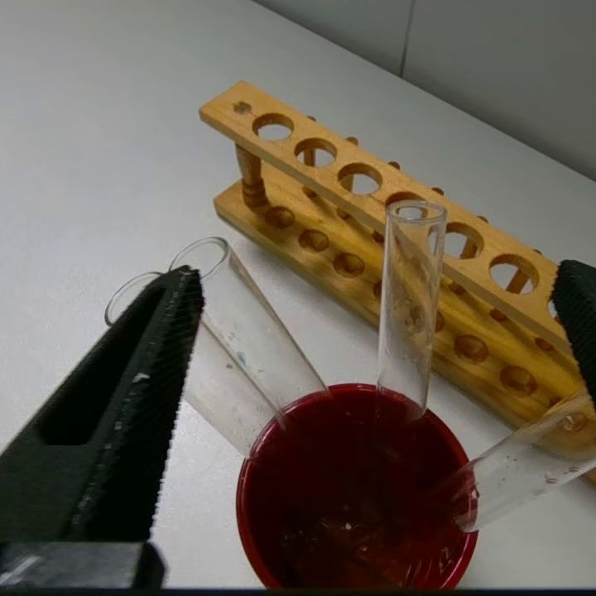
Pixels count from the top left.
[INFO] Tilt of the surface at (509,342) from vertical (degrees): 89
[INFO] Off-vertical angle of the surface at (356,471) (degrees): 49
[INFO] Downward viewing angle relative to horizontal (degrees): 55
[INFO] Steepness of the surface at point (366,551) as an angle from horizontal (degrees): 10
